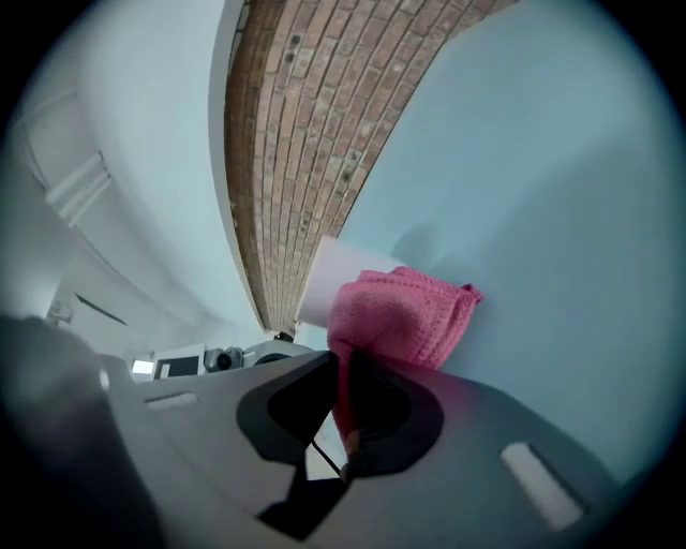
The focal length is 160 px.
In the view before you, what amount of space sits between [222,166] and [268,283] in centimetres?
112.8

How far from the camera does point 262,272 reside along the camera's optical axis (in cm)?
135.1

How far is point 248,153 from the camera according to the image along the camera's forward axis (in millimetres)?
564

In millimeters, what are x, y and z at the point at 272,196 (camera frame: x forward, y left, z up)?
(744, 379, 396)

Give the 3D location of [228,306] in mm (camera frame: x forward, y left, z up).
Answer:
(1963, 1651, -446)

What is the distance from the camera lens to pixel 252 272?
4.517 ft

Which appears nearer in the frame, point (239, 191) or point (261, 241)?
point (239, 191)

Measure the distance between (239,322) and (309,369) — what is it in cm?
336.7

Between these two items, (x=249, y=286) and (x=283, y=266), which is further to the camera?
(x=249, y=286)

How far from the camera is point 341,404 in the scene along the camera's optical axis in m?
0.10

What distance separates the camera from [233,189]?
71.2cm

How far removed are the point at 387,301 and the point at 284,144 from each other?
0.75 m

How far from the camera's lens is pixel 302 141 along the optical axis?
522mm

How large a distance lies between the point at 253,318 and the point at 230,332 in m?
1.48

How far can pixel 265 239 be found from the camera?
1.01 metres

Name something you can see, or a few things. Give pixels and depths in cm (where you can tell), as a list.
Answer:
- cloth (343, 359): 10.0 cm
- mug (334, 276)

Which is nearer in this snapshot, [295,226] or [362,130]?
[362,130]

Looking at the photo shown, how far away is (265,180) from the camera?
0.67 m
